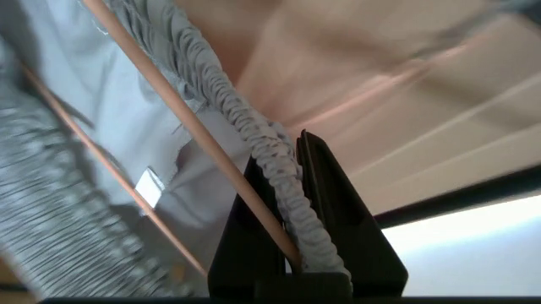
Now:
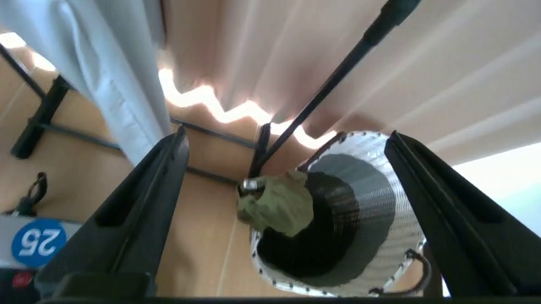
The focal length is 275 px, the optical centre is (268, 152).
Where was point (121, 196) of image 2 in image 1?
on the gripper
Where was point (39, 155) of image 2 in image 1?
out of view
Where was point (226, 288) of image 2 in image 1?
out of view
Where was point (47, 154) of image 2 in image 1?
out of view
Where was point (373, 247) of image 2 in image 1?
out of view
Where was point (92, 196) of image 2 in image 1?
out of view
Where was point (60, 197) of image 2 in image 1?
out of view
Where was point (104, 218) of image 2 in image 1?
on the gripper
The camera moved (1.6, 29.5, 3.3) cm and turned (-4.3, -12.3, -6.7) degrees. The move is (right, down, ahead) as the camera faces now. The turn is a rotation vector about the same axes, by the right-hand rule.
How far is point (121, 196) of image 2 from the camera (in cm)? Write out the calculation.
In image 1: it moves with the camera, so can't triangulate
Depth ≈ 9.4 cm
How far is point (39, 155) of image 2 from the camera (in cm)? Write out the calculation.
In image 1: out of view, so can't triangulate
Depth ≈ 85.8 cm
